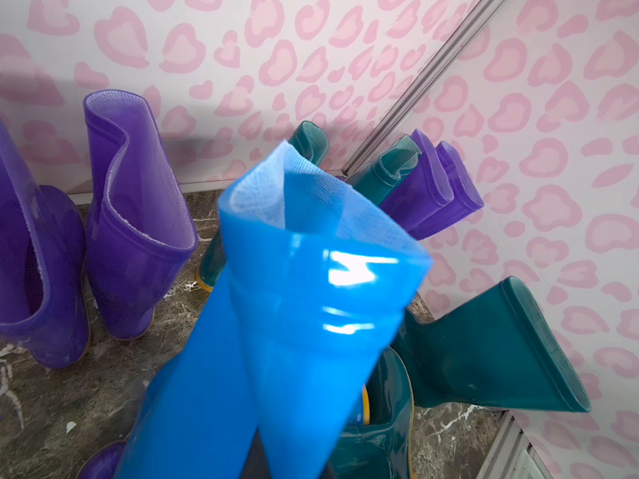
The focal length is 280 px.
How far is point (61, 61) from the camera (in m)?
0.314
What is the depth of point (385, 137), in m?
0.774
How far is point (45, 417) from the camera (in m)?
0.315
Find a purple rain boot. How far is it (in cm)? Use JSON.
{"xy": [143, 239], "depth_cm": 18.3}
